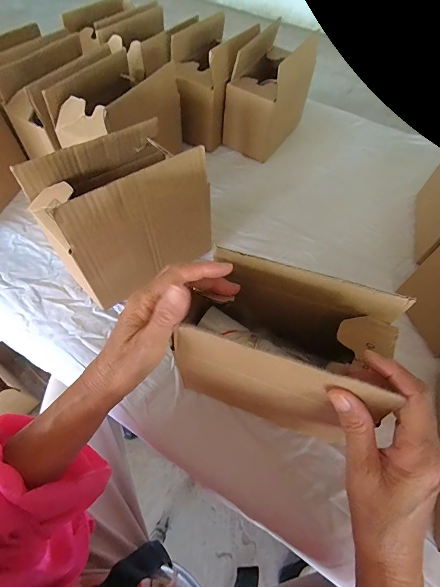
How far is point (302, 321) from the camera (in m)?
0.260
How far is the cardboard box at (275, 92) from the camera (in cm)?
57.6
